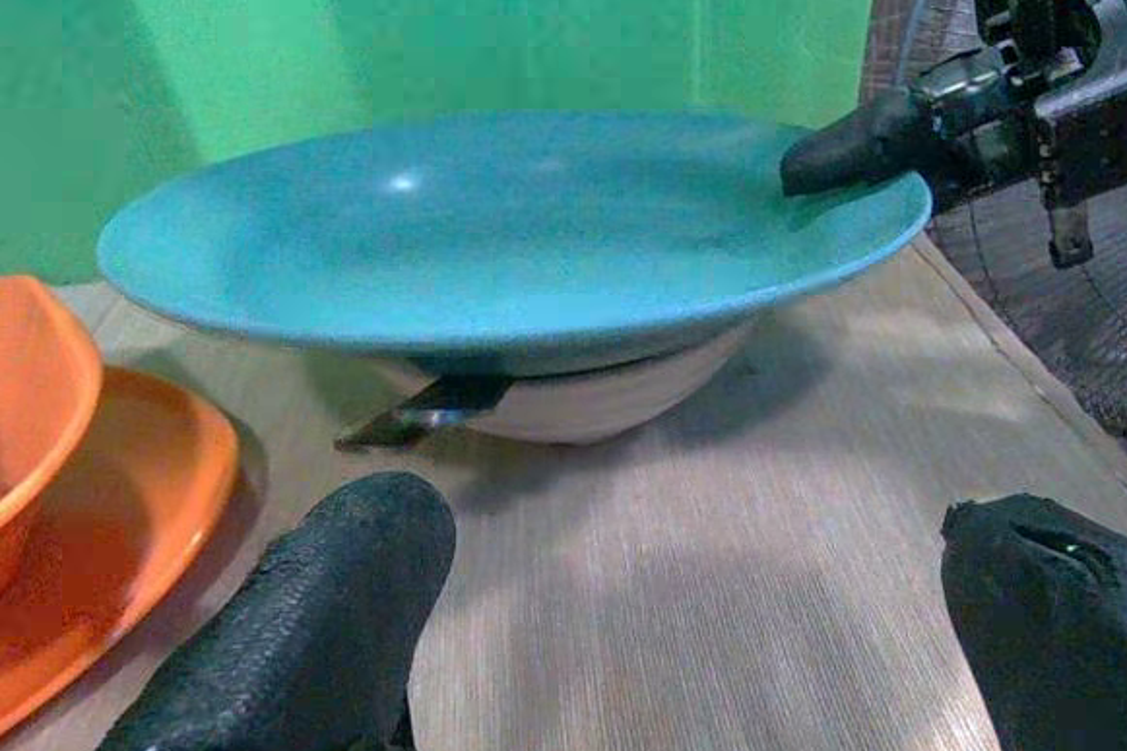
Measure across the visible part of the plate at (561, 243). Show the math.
Physical span: about 18.5 cm
Edge pixels: (99, 243), (902, 243)
Span in the image = 902 - 99 = 803 px
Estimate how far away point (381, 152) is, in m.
0.298
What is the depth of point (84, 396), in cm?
21.0
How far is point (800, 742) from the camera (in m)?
0.189
